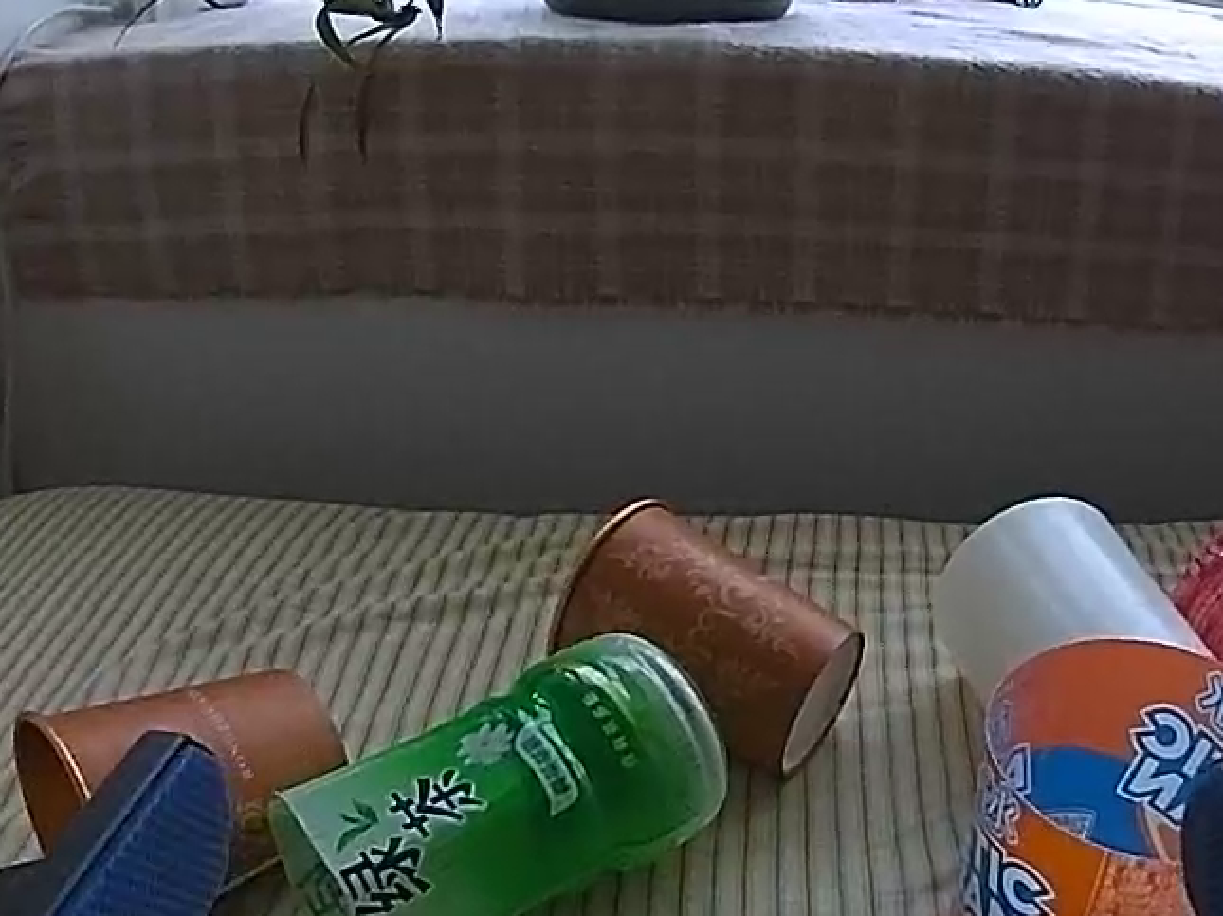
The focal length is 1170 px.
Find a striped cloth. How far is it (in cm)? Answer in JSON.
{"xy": [928, 160], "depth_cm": 55.2}
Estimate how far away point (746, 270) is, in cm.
57.5
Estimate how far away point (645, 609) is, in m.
0.36
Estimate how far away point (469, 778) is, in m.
0.28
